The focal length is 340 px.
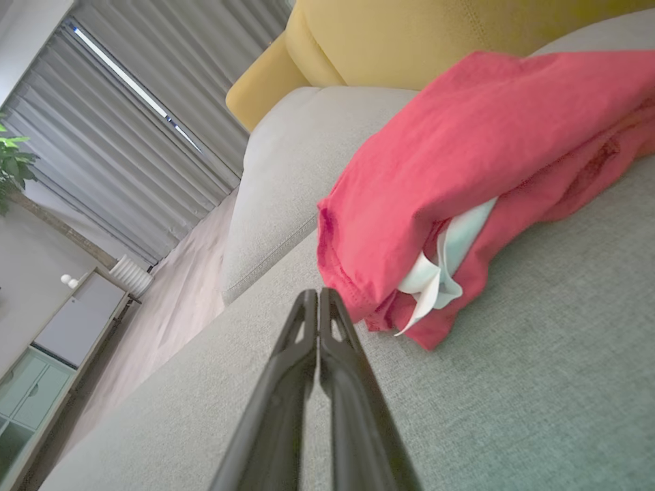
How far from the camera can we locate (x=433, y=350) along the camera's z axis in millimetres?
181

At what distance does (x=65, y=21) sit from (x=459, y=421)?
13.446 feet

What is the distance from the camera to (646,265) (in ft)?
0.479

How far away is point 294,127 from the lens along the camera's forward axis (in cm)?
111.6

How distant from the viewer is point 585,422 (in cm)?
12.3

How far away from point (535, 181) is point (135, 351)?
2375 mm

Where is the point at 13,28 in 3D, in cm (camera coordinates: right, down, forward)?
(-264.3, -184.6, 274.8)

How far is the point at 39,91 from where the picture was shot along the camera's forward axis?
3.028 meters

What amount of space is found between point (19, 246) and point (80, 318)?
1.017 metres

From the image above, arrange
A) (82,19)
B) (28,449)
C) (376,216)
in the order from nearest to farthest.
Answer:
(376,216) → (28,449) → (82,19)

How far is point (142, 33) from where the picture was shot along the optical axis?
9.857 ft

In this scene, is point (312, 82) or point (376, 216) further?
point (312, 82)

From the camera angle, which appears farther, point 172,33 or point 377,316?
point 172,33

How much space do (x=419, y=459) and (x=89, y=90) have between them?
13.181 ft

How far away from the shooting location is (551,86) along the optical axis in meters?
0.184

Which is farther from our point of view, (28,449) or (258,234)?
(28,449)

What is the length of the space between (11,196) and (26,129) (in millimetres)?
855

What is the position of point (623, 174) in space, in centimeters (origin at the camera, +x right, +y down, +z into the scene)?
(15.8, -3.8, 18.4)

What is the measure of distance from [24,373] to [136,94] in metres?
2.568

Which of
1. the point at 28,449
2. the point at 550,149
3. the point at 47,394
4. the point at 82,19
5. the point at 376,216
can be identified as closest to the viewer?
the point at 550,149

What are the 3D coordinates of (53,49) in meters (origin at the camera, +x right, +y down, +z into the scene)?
(-2.418, -1.740, 2.927)

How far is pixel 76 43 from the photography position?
9.658 feet

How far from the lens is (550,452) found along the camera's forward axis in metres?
0.123
